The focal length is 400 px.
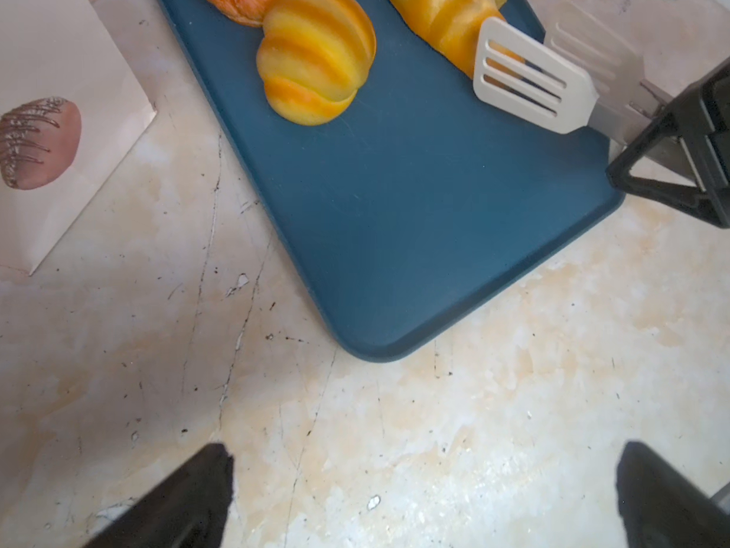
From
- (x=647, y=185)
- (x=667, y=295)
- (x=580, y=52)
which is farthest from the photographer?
(x=667, y=295)

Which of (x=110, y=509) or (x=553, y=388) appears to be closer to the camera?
(x=110, y=509)

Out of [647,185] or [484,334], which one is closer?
[647,185]

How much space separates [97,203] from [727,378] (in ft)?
1.51

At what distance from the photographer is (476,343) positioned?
0.872 ft

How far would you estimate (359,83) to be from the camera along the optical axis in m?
0.26

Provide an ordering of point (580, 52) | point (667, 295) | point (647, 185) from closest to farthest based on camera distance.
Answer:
point (647, 185) → point (580, 52) → point (667, 295)

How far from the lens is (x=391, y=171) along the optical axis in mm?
274

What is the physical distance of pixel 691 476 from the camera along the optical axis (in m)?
0.27

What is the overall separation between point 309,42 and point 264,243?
11.5 cm

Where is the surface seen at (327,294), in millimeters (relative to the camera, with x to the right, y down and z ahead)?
(-21, 11, 254)

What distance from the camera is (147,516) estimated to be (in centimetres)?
8.4

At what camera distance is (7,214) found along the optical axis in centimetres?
20.8

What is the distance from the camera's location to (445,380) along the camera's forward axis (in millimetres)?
259

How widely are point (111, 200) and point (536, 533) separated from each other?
0.32 metres

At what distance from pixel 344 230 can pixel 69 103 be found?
14.6 centimetres

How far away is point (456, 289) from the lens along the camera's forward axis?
0.27 metres

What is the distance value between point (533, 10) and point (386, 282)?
0.912 ft

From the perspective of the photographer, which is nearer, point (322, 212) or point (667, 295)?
point (322, 212)

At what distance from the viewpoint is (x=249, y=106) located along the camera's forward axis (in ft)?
0.88

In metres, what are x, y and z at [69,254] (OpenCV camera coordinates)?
(-0.156, -0.011, 0.241)

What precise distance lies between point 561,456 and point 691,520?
22.4 cm

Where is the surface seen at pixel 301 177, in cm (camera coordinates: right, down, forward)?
(-3.9, -5.9, 26.4)
